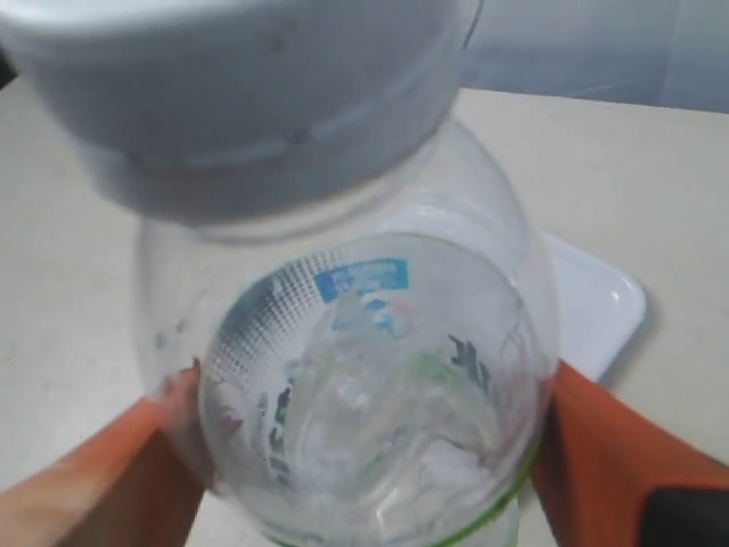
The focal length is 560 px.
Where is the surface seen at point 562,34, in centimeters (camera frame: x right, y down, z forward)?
(20.5, -22.4, 58.4)

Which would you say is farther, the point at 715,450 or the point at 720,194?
the point at 720,194

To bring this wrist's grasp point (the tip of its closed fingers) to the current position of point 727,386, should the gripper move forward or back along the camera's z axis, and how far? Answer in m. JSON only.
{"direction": "forward", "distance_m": 0.215}

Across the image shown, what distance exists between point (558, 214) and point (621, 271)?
0.069 m

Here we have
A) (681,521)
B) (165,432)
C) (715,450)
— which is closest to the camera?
(681,521)

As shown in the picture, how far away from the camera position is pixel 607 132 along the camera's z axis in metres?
0.492

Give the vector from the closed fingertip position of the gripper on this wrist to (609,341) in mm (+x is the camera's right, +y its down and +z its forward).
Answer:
(157, 24, 244)

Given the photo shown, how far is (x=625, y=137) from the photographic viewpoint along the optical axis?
485 millimetres

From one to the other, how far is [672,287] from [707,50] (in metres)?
0.275

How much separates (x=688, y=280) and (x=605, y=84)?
0.292 meters

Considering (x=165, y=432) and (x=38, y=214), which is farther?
(x=38, y=214)

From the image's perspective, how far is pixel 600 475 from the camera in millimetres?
85

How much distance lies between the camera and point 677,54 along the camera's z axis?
540 mm

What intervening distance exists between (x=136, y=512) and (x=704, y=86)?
0.622 m

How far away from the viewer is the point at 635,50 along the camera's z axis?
0.557 meters

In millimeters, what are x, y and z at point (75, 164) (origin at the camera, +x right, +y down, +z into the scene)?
(-314, -95, 620)

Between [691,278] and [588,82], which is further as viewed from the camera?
[588,82]

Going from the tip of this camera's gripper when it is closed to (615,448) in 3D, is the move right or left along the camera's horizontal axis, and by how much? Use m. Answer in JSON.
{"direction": "right", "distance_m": 0.034}

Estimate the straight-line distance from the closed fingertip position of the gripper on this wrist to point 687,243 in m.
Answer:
0.369

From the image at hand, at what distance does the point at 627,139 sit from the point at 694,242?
119 millimetres

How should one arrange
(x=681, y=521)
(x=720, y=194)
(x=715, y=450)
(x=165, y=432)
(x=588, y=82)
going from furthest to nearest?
1. (x=588, y=82)
2. (x=720, y=194)
3. (x=715, y=450)
4. (x=165, y=432)
5. (x=681, y=521)

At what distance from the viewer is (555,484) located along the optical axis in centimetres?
10.3

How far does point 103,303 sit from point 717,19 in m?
0.590

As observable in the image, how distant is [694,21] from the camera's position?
0.511 meters

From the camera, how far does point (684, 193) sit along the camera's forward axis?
17.13 inches

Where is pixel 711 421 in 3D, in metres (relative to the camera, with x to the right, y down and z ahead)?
(0.200, 0.097, 0.325)

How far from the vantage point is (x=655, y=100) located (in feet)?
1.913
